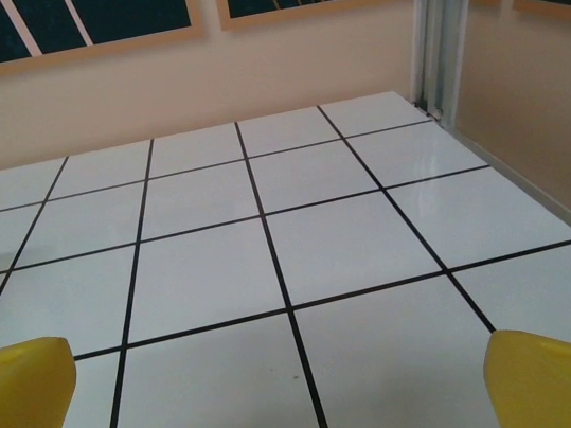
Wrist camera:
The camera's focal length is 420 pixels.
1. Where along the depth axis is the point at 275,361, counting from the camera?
225 mm
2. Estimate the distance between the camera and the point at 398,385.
207 mm
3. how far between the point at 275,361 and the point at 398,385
63 mm
